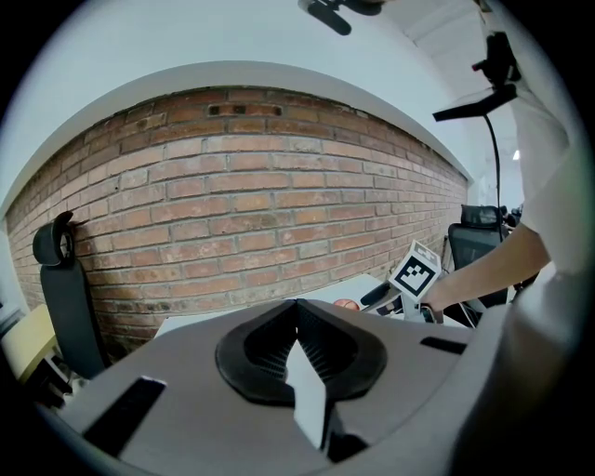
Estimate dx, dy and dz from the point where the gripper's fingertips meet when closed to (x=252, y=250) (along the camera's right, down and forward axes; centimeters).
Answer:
(-14.1, -0.9, 30.2)

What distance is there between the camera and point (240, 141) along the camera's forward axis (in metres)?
0.341

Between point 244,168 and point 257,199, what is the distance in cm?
9.4

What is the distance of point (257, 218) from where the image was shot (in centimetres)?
39.8

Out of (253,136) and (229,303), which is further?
(229,303)

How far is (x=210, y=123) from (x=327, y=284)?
66.9 centimetres

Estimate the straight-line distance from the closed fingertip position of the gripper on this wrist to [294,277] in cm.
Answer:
37.4

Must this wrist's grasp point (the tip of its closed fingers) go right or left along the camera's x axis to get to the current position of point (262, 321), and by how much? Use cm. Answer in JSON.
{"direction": "left", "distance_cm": 2.9}

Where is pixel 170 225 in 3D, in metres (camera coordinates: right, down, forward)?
(-0.351, -0.029, 0.315)

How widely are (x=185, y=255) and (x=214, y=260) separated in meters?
0.087

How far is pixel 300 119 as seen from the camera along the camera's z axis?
15.00 inches

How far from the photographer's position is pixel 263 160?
1.226 feet

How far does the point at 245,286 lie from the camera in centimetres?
42.0

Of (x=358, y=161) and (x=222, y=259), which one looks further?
(x=358, y=161)

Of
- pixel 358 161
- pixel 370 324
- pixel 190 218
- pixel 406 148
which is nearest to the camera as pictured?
pixel 370 324

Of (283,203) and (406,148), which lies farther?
(406,148)

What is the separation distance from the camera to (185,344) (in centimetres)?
4.9

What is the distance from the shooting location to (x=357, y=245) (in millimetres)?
546

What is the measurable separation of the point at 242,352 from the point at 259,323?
0.025 meters

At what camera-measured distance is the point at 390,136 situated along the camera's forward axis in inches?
20.61

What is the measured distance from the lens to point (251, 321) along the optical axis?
7.7 cm

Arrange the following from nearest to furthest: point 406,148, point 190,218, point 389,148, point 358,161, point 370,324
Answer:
1. point 370,324
2. point 190,218
3. point 358,161
4. point 389,148
5. point 406,148

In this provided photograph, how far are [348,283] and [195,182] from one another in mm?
627

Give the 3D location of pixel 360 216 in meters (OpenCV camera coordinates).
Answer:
(0.252, -0.078, 0.525)

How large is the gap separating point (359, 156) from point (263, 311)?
1.964 ft

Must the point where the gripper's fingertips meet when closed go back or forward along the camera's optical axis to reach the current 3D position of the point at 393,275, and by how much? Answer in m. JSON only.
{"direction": "forward", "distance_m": 0.095}

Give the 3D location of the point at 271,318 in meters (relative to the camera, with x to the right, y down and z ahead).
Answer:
(-0.015, 0.052, 0.080)
